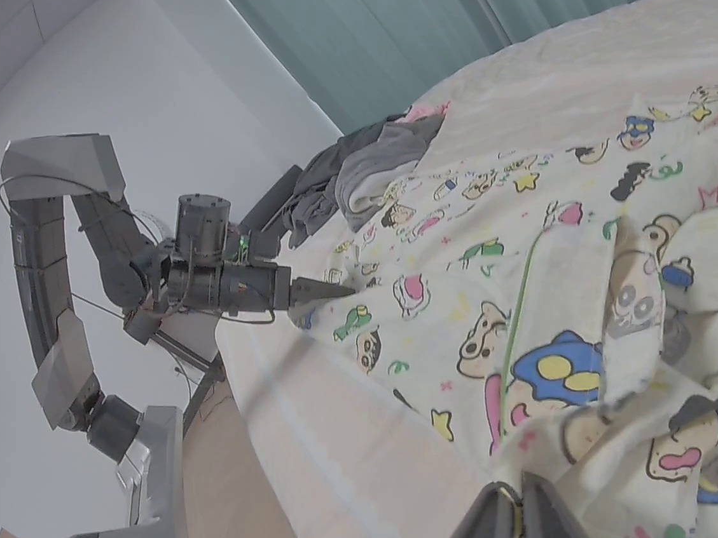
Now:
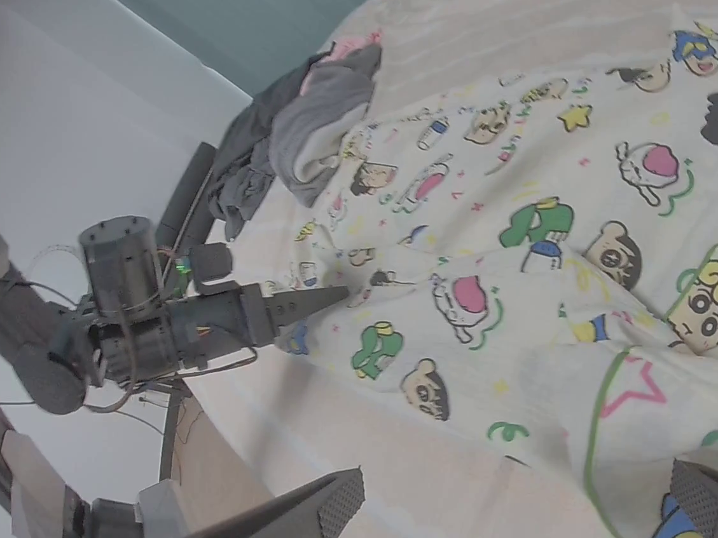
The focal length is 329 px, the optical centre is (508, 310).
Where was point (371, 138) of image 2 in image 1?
[406, 186]
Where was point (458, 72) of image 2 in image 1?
[482, 145]
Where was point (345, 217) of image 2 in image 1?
[372, 241]
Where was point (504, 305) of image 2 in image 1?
[431, 293]
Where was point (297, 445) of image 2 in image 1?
[279, 396]
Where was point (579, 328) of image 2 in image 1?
[460, 315]
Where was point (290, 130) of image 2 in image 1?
[354, 170]
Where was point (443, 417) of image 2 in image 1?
[372, 365]
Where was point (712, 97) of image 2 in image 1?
[631, 166]
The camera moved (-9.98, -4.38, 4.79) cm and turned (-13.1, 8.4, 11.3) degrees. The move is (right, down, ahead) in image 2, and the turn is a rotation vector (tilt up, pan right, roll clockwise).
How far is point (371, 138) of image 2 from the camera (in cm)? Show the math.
Match in image 1: (406, 186)
Lens distortion: too large to triangulate
Depth ≈ 33.2 cm
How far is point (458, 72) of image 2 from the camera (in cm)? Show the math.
Match in image 1: (482, 145)
Lens distortion: too large to triangulate
Depth ≈ 33.6 cm
